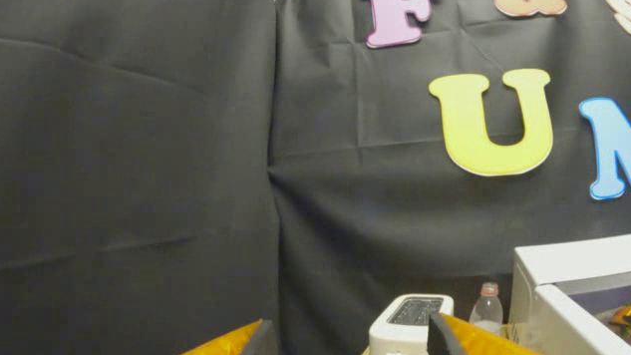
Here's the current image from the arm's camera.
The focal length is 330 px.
depth reading for point [158, 342] (centimetres): 56.2
point [329, 244] → point [197, 30] length (centimetres): 83.0
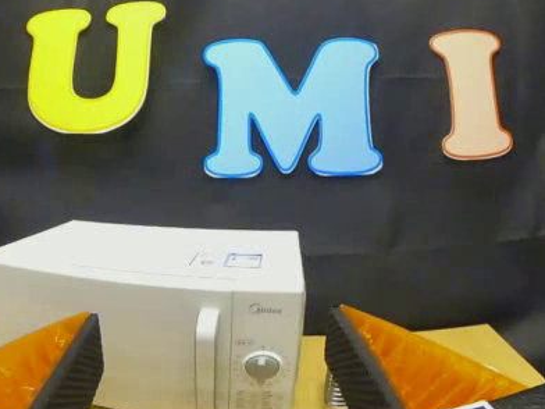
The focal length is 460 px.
depth reading for point [314, 52] (centimetres): 82.8
point [180, 127] → point [433, 320] length (centimetres): 67.5
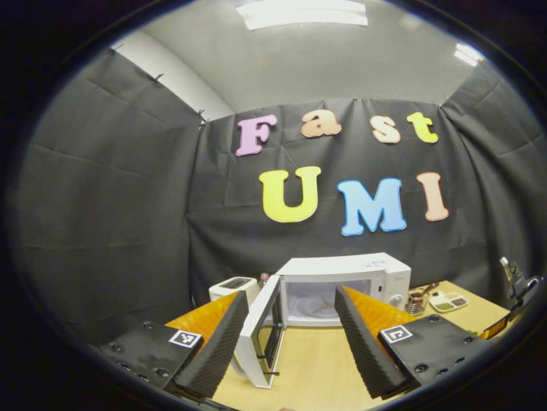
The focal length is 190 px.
depth reading for point [400, 113] (centimetres): 92.8
point [205, 158] → point [199, 202] length (centimetres): 38.5
